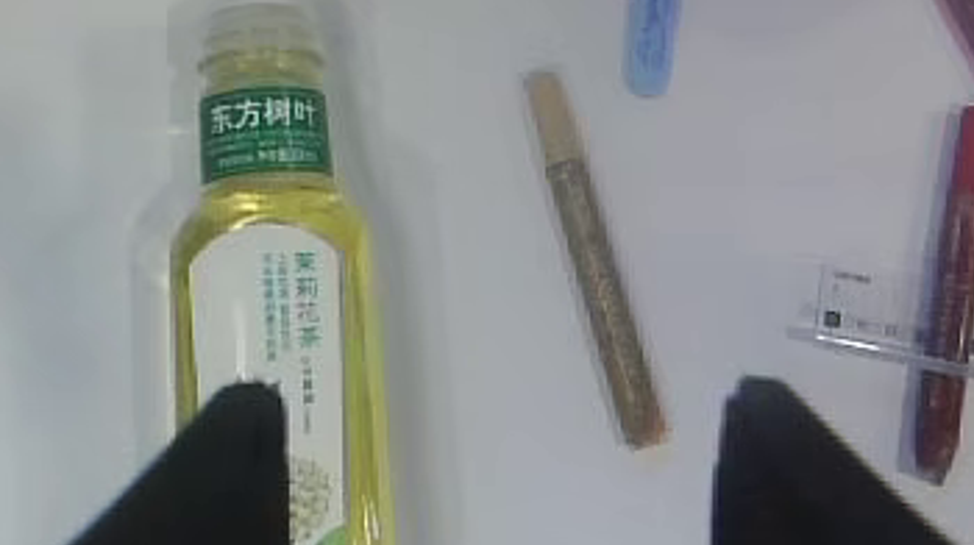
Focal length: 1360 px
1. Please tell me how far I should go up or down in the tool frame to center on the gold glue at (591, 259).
Shift 136 mm down.
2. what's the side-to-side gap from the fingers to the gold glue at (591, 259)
Maybe 33 mm right.
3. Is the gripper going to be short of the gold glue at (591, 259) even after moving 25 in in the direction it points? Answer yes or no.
No
